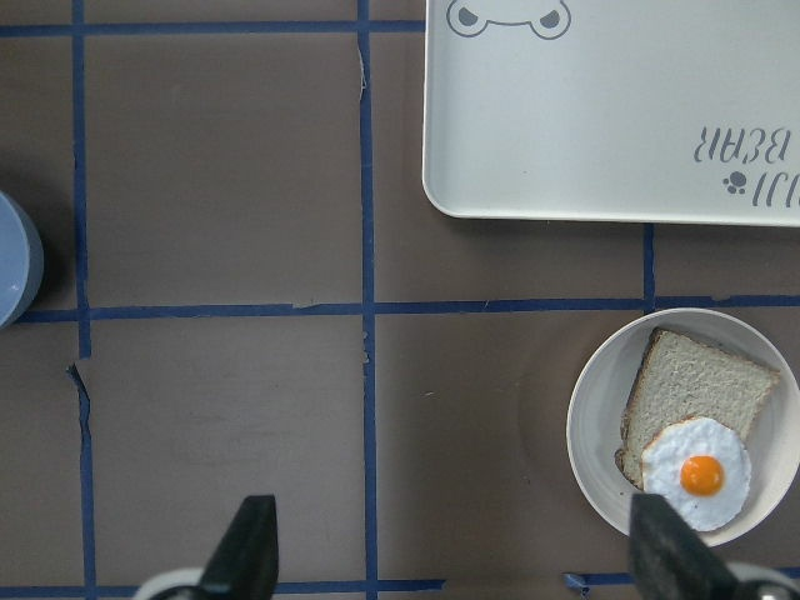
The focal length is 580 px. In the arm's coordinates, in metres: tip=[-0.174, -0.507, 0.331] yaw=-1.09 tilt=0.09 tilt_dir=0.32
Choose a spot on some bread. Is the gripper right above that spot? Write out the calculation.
Bread: pixel (688, 380)
Going straight down, the gripper lands at: (412, 364)
Error right in the image ≈ 0.226 m
Error up in the image ≈ -0.014 m
Image right, in the arm's axes = (cos(yaw), sin(yaw)) = (cos(-1.09), sin(-1.09)) = (0.462, -0.887)
Image up, in the arm's axes = (-sin(yaw), cos(yaw)) = (0.887, 0.462)
Move = error right × image right + error up × image up = 0.226 × (0.462, -0.887) + (-0.014) × (0.887, 0.462) = (0.092, -0.207) m
Goal = tip + move = (-0.174, -0.507) + (0.092, -0.207) = (-0.082, -0.714) m
Length of the move = √(0.092² + (-0.207)²) = 0.227 m
Lined up (within 0.02 m)? 0.227 ≥ 0.02, so no
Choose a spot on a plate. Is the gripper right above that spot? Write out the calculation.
Plate: pixel (606, 378)
Going straight down, the gripper lands at: (412, 364)
Error right in the image ≈ 0.164 m
Error up in the image ≈ -0.014 m
Image right, in the arm's axes = (cos(yaw), sin(yaw)) = (cos(-1.09), sin(-1.09)) = (0.462, -0.887)
Image up, in the arm's axes = (-sin(yaw), cos(yaw)) = (0.887, 0.462)
Move = error right × image right + error up × image up = 0.164 × (0.462, -0.887) + (-0.014) × (0.887, 0.462) = (0.063, -0.152) m
Goal = tip + move = (-0.174, -0.507) + (0.063, -0.152) = (-0.111, -0.659) m
Length of the move = √(0.063² + (-0.152)²) = 0.165 m
Lined up (within 0.02 m)? 0.165 ≥ 0.02, so no
